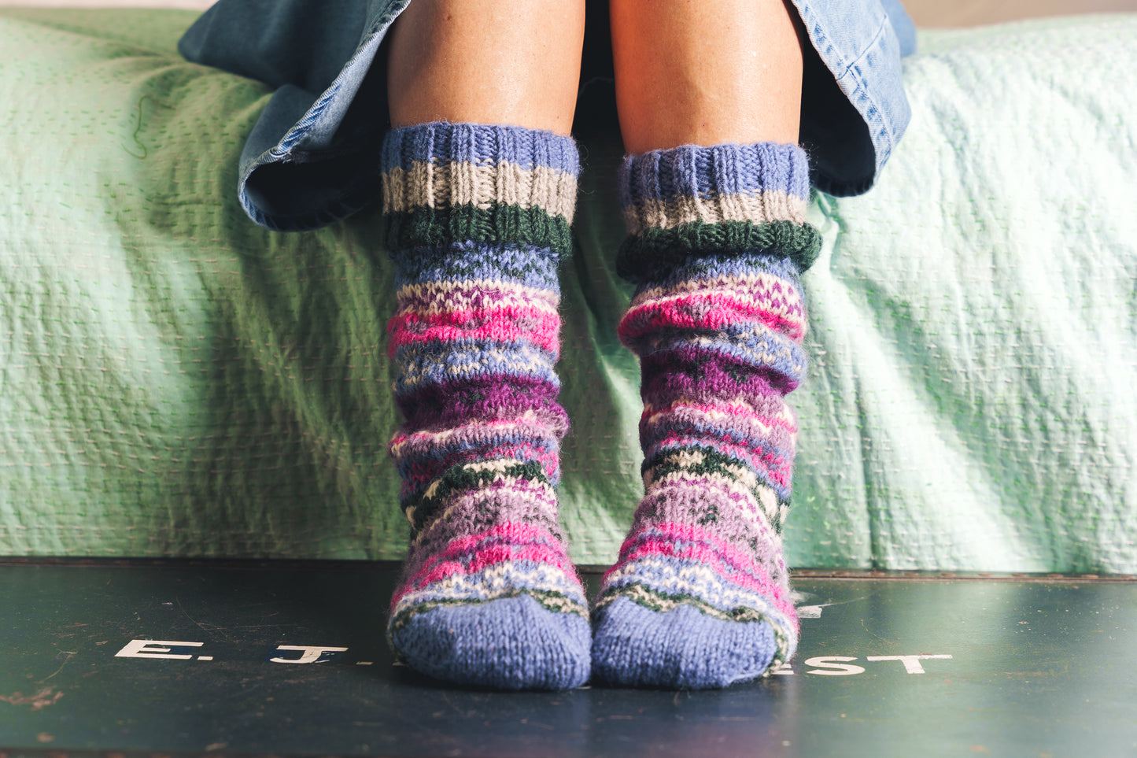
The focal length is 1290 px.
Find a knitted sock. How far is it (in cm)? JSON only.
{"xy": [482, 405], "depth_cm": 73.3}
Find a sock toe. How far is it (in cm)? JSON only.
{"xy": [498, 645], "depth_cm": 63.4}
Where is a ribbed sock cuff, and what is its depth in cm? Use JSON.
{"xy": [714, 206], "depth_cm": 74.5}
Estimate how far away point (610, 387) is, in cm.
90.8
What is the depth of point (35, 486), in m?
0.908
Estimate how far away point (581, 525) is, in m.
0.910
